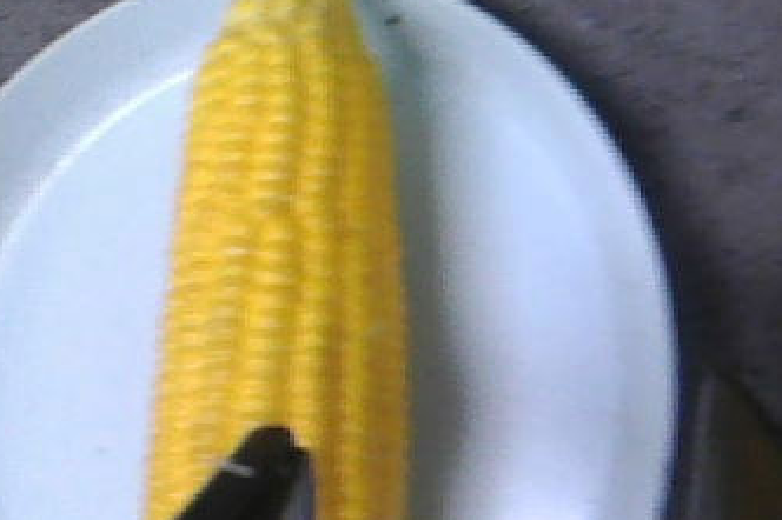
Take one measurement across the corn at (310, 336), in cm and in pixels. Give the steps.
Actual span: about 4.3 cm
Edges: (165, 333), (402, 338)
Apparent span = sqrt((402 - 165)^2 + (338 - 333)^2) = 237 px
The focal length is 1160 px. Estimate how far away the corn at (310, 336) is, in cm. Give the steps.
Depth = focal length * actual span / apparent span = 1160 * 4.3 / 237 = 21.0 cm
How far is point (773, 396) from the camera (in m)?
0.227
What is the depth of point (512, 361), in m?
0.239
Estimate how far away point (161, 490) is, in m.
0.207
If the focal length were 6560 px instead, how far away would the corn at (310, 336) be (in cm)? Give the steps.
Depth = focal length * actual span / apparent span = 6560 * 4.3 / 237 = 119.0 cm
